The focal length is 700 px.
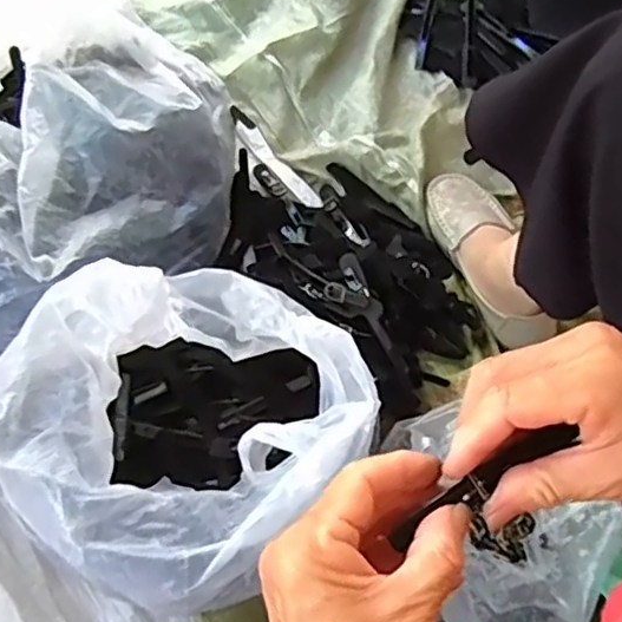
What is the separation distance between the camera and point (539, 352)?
274 millimetres

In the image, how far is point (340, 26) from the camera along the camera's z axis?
0.835 metres

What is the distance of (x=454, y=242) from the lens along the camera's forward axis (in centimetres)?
71.5

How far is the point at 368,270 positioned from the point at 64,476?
32.5 cm

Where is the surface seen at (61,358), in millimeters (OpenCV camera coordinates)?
(-183, 34, 517)

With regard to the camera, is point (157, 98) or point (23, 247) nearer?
point (23, 247)

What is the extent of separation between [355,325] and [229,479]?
177 mm

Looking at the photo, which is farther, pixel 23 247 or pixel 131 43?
pixel 131 43

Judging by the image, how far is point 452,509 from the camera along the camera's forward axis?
0.278 metres

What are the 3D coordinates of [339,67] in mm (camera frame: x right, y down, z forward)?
(35, -301, 853)

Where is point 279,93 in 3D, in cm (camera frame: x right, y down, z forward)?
(-3.8, -25.8, 82.0)

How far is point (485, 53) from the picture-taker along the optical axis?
819 millimetres

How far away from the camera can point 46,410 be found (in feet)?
1.708

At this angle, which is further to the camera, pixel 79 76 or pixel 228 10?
pixel 228 10

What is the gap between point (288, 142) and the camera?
32.04 inches

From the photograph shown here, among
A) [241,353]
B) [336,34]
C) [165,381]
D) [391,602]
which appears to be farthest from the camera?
[336,34]

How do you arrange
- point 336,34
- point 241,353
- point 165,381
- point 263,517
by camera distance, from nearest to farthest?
point 263,517 → point 241,353 → point 165,381 → point 336,34

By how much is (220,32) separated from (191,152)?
0.879 ft

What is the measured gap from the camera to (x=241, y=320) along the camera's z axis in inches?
23.07

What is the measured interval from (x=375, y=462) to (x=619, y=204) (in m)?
0.201

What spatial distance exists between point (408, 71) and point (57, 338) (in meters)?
0.549

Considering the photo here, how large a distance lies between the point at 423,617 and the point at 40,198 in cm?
52.3

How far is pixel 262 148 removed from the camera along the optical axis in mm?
808
